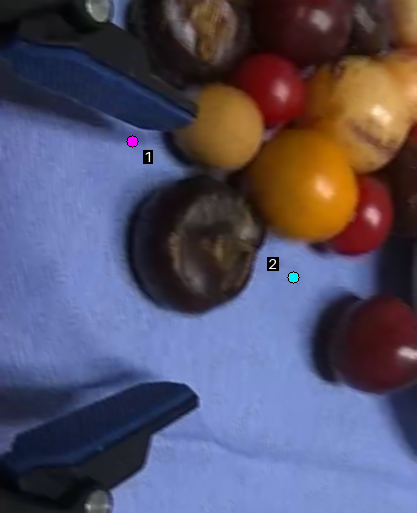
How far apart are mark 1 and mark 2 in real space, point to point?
8.0 centimeters.
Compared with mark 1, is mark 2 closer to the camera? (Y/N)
N.
